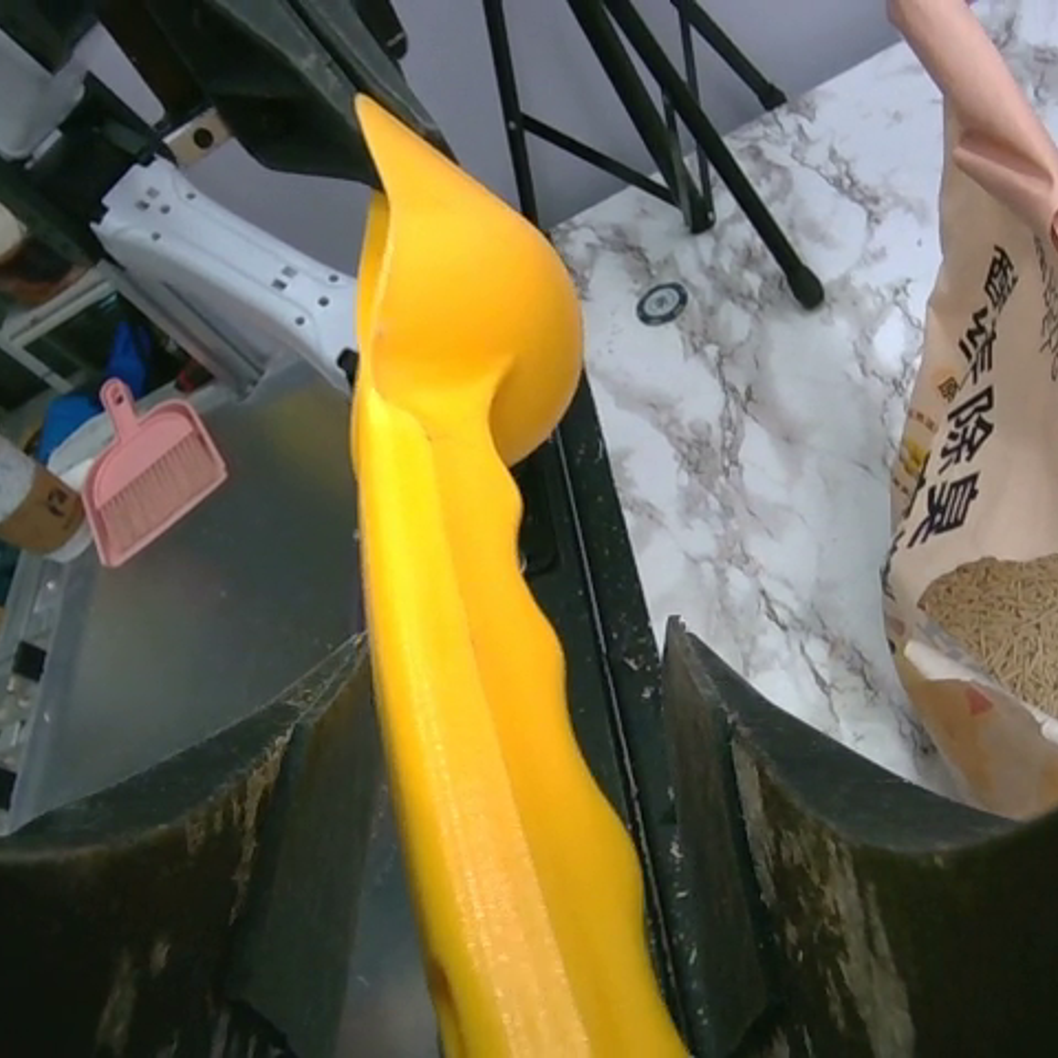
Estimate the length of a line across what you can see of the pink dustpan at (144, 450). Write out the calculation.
Physical size ≈ 13.7 cm
Opposite edges: (84, 498), (195, 410)
Size in the image = sqrt((195 - 84)^2 + (498 - 410)^2) = 142 px
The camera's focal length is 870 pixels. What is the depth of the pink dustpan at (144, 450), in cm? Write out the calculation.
Distance from the camera = focal length * physical size / size in the image = 870 * 13.7 / 142 = 83.9 cm
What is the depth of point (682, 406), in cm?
58.2
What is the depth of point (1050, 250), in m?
0.204
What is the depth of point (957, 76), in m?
0.202
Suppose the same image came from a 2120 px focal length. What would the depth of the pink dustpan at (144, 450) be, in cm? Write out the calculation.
Distance from the camera = focal length * physical size / size in the image = 2120 * 13.7 / 142 = 204.5 cm
